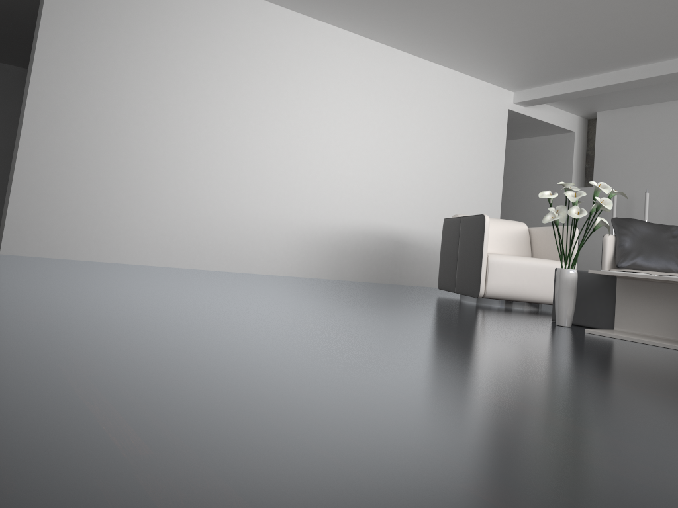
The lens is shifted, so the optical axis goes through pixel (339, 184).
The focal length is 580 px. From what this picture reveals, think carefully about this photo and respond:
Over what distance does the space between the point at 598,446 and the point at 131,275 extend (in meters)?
3.03

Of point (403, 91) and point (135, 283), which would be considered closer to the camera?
point (135, 283)

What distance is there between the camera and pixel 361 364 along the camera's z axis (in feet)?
4.66

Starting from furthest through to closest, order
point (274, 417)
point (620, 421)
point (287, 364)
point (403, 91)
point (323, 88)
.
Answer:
point (403, 91), point (323, 88), point (287, 364), point (620, 421), point (274, 417)

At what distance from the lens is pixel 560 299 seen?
3160 millimetres

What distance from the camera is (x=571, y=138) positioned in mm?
8079

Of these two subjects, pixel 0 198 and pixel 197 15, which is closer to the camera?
pixel 197 15

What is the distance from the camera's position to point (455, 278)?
464 cm

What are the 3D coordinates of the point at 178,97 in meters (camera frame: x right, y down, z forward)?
(-1.35, -0.73, 4.89)

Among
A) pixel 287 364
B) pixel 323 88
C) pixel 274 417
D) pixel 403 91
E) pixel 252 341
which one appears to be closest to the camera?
pixel 274 417

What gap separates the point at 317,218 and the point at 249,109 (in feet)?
4.02

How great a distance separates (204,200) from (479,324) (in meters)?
2.92

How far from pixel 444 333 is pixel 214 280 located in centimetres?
195

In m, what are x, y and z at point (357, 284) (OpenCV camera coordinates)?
(0.17, 0.92, 5.37)

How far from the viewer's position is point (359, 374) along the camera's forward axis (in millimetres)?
1306

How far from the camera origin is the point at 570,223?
7.89m

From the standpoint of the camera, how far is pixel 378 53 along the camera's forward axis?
20.1ft

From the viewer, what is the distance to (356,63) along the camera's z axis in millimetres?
5956

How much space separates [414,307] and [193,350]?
6.98 feet

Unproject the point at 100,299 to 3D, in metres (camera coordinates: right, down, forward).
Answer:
(-0.88, 0.43, 2.14)

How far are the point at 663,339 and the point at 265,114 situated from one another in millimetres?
3657

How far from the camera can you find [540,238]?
15.7 feet
